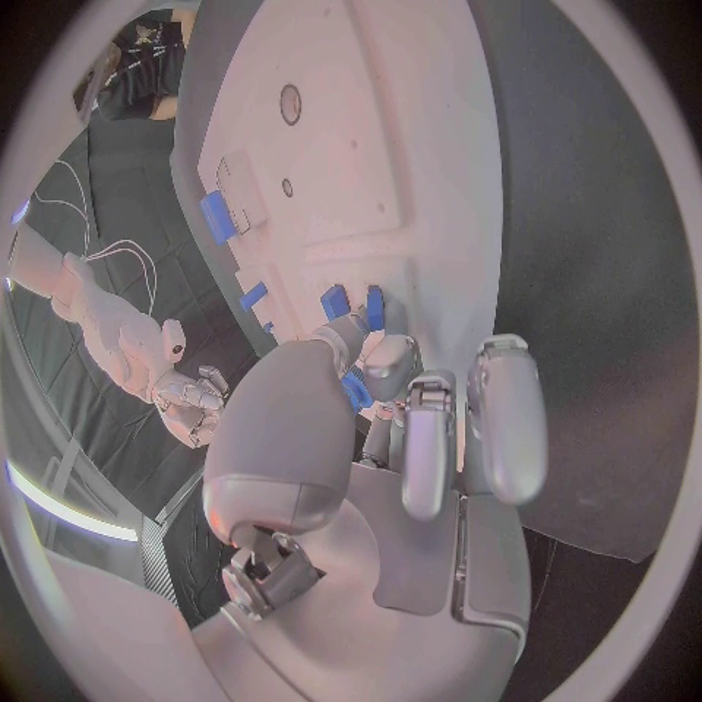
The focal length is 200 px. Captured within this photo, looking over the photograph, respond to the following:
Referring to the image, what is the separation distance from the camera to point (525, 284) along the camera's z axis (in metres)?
0.075

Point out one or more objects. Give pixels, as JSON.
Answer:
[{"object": "small blue peg", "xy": [356, 389]}]

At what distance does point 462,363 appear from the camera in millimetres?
124

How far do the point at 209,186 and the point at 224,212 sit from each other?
0.070 meters

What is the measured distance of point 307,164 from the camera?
0.105 m

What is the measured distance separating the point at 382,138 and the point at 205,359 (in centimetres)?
128.7

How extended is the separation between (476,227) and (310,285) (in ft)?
0.501

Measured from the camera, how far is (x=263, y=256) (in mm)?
230

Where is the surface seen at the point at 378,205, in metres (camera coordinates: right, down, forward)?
(0.013, -0.064, 0.095)

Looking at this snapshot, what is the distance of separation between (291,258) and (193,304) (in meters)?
1.067

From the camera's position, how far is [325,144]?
8.9 cm

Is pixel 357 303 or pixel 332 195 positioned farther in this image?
pixel 357 303

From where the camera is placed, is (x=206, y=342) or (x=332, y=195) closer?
(x=332, y=195)

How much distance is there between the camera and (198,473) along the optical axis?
3.077 feet

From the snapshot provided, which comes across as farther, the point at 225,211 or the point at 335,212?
the point at 225,211

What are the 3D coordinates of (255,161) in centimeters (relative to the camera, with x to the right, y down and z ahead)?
(-9.0, -14.0, 13.5)

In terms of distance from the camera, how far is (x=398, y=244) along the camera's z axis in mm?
109

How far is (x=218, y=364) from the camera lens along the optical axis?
106.8 cm
